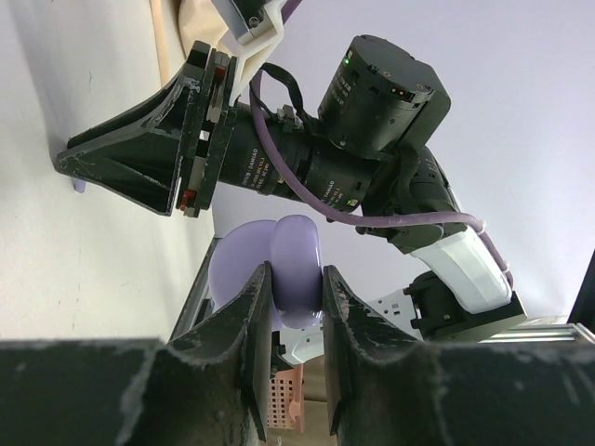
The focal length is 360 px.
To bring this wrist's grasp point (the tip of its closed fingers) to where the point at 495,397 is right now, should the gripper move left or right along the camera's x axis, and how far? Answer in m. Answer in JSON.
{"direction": "right", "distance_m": 0.019}

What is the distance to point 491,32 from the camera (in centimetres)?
66.2

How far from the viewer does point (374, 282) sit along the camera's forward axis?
2.830 ft

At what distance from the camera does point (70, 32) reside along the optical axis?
258mm

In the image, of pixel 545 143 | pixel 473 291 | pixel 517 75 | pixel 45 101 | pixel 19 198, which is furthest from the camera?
pixel 545 143

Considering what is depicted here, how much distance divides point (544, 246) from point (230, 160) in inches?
34.07

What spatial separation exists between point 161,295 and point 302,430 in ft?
2.480

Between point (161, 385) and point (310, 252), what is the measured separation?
0.356ft

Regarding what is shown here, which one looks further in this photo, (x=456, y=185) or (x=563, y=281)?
(x=563, y=281)

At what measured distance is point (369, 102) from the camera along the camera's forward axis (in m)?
0.205

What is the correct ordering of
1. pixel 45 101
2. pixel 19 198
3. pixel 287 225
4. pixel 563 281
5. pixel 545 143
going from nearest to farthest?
pixel 287 225
pixel 19 198
pixel 45 101
pixel 545 143
pixel 563 281

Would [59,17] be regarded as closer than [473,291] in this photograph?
Yes

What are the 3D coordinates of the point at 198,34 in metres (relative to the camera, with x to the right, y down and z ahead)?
(-0.150, -0.268, 0.515)

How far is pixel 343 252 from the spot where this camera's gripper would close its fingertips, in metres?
0.692

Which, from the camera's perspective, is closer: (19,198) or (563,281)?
(19,198)

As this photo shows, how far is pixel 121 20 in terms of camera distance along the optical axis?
0.339m

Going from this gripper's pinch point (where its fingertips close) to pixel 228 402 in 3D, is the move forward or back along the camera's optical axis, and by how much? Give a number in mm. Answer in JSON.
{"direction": "back", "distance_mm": 97}

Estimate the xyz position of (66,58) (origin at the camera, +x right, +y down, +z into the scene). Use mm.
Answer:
(-167, -116, 252)

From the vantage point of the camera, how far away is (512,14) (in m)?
0.651

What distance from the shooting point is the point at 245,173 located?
23.8 centimetres

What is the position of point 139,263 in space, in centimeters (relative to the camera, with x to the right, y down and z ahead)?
(-16.8, 4.2, 37.1)

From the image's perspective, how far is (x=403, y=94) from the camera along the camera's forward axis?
0.651ft

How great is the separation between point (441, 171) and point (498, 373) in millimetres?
280

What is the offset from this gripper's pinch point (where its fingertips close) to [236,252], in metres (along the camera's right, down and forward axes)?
(-0.027, -0.006, 0.013)

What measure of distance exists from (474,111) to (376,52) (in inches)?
23.80

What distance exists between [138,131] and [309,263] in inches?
5.81

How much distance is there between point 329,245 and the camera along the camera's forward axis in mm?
826
